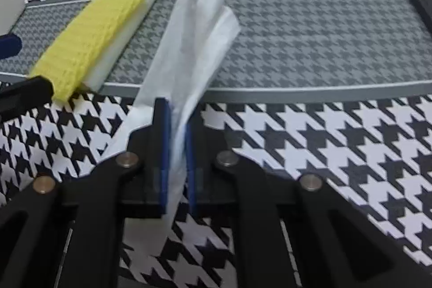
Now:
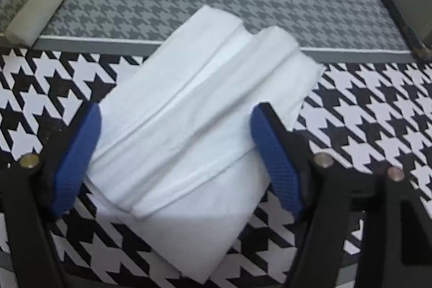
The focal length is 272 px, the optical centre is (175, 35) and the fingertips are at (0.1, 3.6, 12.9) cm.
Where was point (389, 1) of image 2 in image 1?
[431, 24]
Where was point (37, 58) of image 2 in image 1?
[101, 102]
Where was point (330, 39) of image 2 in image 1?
[364, 75]
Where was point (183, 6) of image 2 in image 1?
[226, 52]
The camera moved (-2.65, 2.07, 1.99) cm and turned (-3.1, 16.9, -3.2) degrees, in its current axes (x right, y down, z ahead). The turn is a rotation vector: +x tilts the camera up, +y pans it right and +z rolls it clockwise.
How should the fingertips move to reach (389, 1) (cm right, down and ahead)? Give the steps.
Same point in image 1: (431, 24)
Lens distortion: too large to triangulate
Depth by eye ≈ 17.4 cm
Right of the camera ≈ 17.8 cm
Down from the camera ≈ -2.9 cm
From the fingertips = (right, down, depth) - fingertips = (17.8, -2.9, 17.4) - (0.1, 3.6, 12.9) = (17.7, -6.5, 4.5) cm
Would closing now pinch that exact spot? no
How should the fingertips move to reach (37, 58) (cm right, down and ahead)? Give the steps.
Same point in image 1: (101, 102)
Lens distortion: too large to triangulate
Depth by eye ≈ 14.7 cm
Right of the camera ≈ -8.3 cm
Down from the camera ≈ 1.4 cm
From the fingertips = (right, down, depth) - fingertips = (-8.3, 1.4, 14.7) - (0.1, 3.6, 12.9) = (-8.4, -2.2, 1.8) cm
Would closing now pinch that exact spot? no
